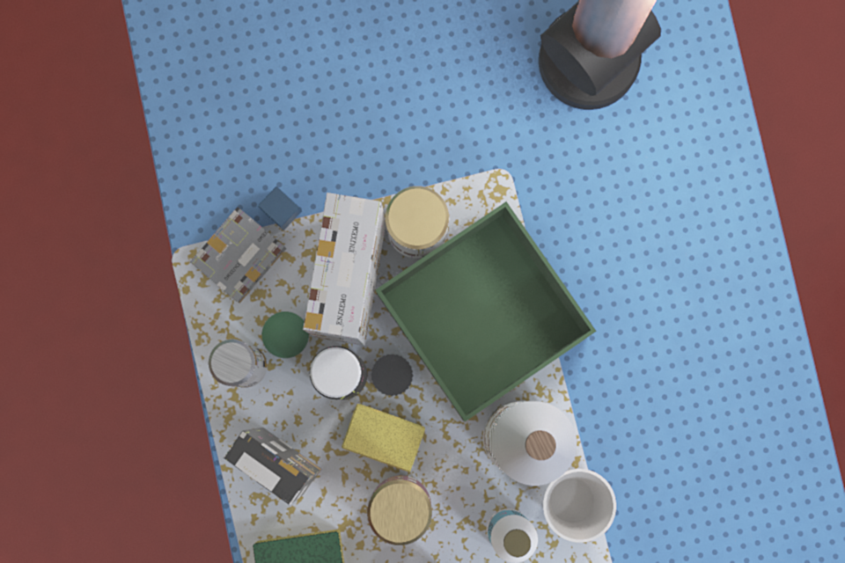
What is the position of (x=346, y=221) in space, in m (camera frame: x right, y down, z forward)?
(-0.083, -0.066, 1.519)

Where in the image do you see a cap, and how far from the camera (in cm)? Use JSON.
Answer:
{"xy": [392, 375], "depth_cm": 167.8}

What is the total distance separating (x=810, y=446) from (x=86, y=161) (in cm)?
154.0

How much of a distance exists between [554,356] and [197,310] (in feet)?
1.44

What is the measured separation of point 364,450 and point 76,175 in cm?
123.5

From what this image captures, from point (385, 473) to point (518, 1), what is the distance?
610 mm

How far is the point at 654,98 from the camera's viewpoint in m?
1.73

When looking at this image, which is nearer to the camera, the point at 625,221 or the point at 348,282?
the point at 348,282

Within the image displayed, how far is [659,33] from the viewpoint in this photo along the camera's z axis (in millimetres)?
1604

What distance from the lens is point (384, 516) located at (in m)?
1.57

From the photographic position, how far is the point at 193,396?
262.5 centimetres

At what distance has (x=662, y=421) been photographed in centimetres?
169.6

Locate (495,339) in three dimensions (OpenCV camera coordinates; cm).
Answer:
(9.0, 7.2, 170.0)

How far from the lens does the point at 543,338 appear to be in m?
1.70

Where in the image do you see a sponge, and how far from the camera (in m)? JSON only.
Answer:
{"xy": [383, 437], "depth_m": 1.659}

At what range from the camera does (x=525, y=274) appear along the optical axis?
67.22 inches

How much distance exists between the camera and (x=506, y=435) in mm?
1440

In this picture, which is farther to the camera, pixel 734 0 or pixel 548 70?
pixel 734 0

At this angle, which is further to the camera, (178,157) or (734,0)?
(734,0)
